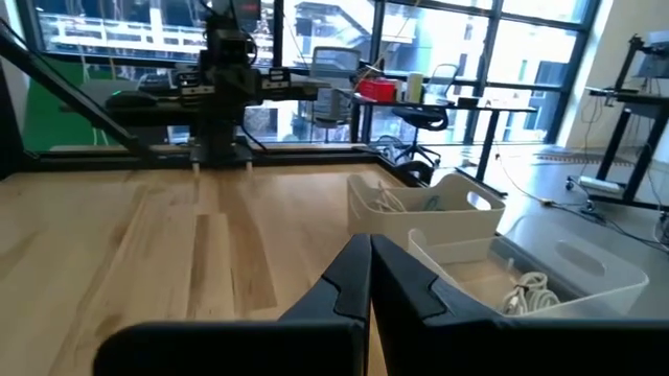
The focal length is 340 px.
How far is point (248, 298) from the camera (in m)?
0.359
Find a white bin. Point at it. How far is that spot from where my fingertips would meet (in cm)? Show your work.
Where the fingertips would meet: at (374, 245), depth ≈ 10.9 cm
White bin: at (465, 220), depth ≈ 42.8 cm
Forward = object depth - fingertip depth = 42.8 - 10.9 = 31.9 cm
Right of the fingertips ≈ 14.6 cm
Down from the fingertips ≈ 2.3 cm
Total distance = sqrt(forward^2 + right^2 + down^2) = sqrt(31.9^2 + 14.6^2 + 2.3^2) = 35.2 cm
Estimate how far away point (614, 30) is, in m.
4.446
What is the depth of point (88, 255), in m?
0.401
